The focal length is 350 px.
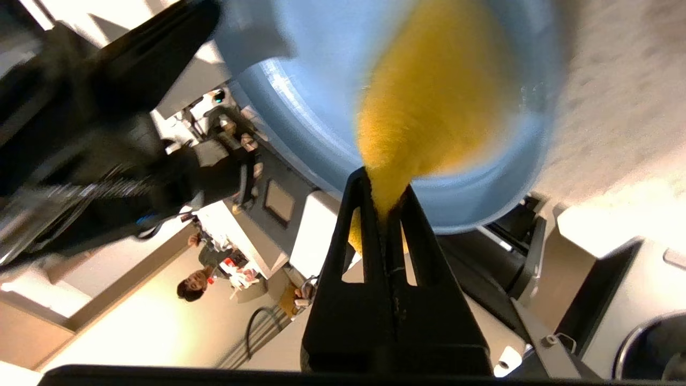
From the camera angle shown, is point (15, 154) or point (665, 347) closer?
point (15, 154)

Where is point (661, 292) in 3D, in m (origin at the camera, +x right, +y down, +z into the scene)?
(0.805, 0.252, 0.872)

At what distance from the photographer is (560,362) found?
32.3cm

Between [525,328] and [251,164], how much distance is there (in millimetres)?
375

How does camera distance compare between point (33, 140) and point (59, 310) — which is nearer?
point (33, 140)

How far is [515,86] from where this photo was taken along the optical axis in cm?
11.2

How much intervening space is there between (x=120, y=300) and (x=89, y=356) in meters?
0.54

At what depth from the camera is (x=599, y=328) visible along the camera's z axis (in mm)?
849

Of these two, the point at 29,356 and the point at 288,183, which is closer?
the point at 288,183

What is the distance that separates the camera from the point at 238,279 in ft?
5.36

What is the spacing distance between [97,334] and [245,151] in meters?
3.47

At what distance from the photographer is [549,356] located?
32.5 cm

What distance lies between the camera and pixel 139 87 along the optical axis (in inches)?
7.39

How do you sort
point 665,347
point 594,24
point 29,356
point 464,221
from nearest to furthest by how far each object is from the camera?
point 594,24, point 464,221, point 665,347, point 29,356

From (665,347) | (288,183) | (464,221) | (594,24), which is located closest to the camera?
(594,24)

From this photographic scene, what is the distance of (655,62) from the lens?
10.1 cm

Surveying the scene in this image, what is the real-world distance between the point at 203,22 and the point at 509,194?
0.569ft

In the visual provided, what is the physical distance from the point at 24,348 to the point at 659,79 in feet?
13.09

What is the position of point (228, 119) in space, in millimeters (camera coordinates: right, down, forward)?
(-160, -103, 473)

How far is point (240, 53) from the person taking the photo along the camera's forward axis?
0.676 ft

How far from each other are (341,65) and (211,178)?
302 mm

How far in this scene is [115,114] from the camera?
0.18 m

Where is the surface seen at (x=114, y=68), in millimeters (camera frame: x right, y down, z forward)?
(-121, -66, 179)
